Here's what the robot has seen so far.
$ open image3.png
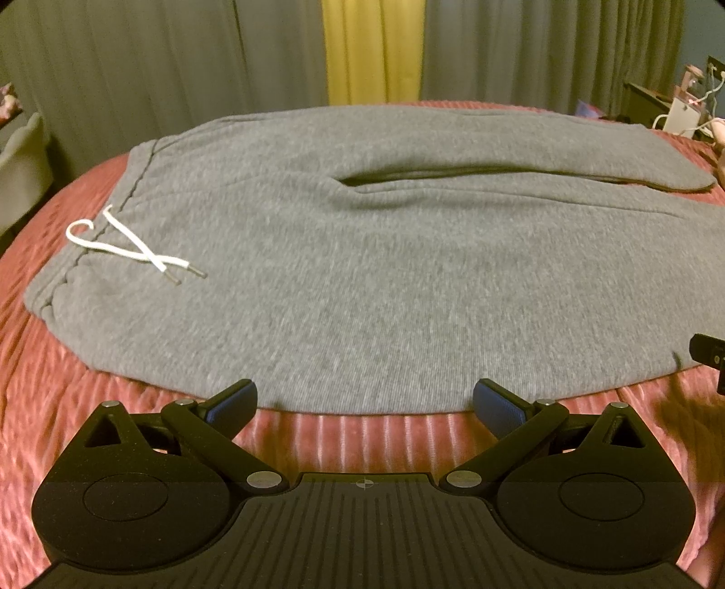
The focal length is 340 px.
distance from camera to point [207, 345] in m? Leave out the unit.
0.20

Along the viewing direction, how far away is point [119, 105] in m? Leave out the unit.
0.92

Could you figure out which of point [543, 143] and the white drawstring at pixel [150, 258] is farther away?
point [543, 143]

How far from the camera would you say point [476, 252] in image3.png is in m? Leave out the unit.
0.25

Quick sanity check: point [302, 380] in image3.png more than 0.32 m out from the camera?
Nope.

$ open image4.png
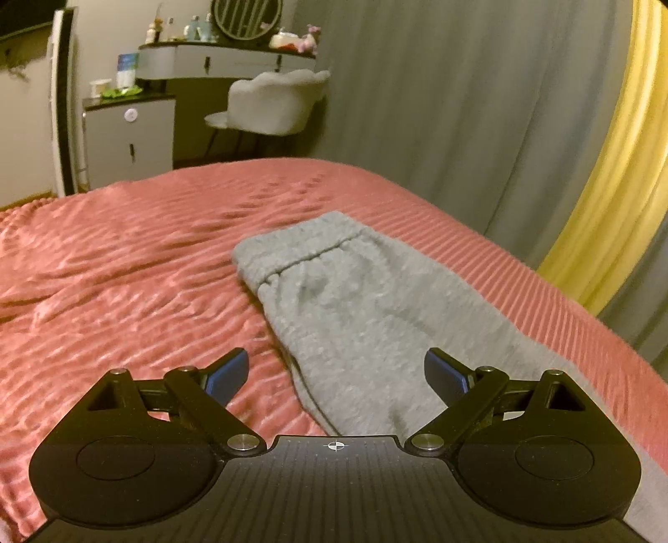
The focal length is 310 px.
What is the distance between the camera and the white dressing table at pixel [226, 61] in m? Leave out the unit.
1.17

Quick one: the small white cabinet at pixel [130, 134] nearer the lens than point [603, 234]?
Nope.

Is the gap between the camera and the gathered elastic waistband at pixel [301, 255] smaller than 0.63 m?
Yep.

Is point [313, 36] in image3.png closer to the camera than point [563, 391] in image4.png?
Nope.

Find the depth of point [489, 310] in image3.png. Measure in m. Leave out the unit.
0.22

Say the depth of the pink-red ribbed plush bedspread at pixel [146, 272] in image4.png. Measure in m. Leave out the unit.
0.26

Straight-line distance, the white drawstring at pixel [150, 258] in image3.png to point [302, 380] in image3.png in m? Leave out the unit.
0.19

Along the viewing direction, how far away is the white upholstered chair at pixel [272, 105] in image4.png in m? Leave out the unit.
1.20

